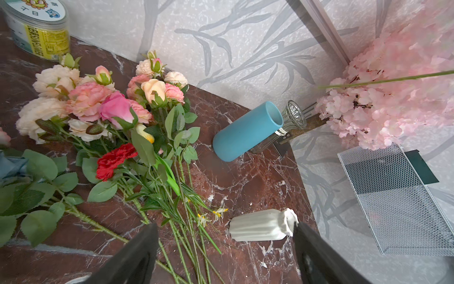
If the arm must approach the red flower @ (125, 152) from the side without crossing over the jar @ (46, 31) in the image, should it come from the right or left?

Right.

Wiping the photo from its left edge toward its right edge, which gets reached sooner, the jar or the red flower @ (125, 152)?

The jar.

Reading the picture upward from its lower edge, which comes last, the red flower @ (125, 152) or the jar?

The jar.

